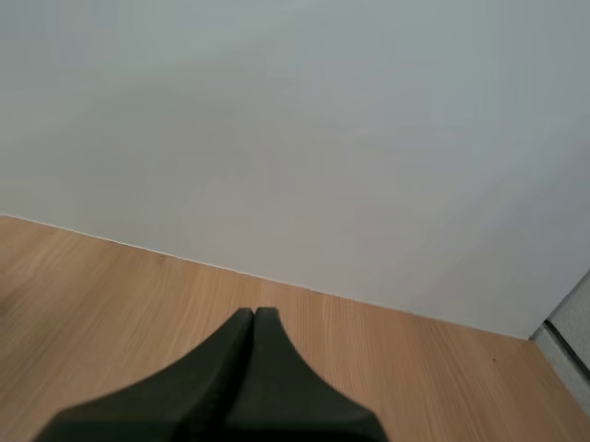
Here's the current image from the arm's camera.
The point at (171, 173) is five inches above the table.
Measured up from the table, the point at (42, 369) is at zero inches.
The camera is twelve inches above the table.
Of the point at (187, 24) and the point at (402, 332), the point at (402, 332) is lower.
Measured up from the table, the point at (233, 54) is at ten inches.
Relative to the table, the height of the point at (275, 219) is four inches.
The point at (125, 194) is three inches above the table.
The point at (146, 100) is eight inches above the table.
